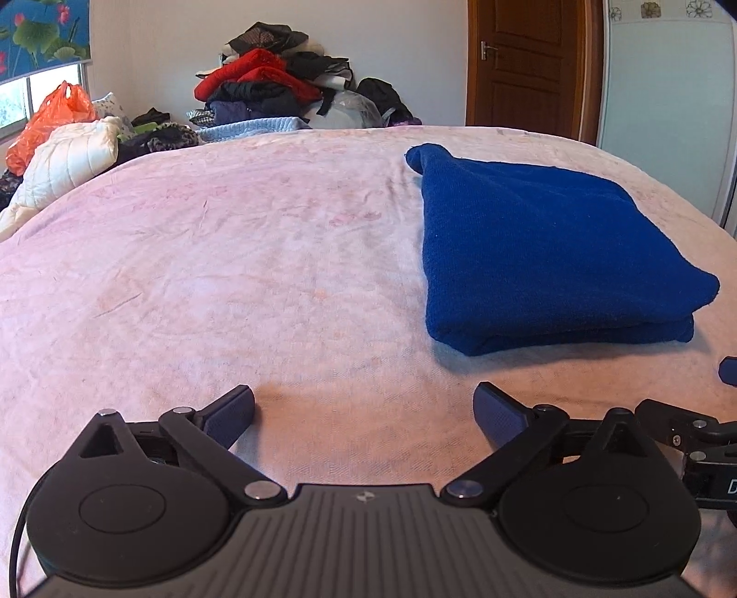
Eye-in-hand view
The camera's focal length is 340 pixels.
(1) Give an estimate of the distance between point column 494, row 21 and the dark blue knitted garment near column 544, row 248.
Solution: 243.0 cm or so.
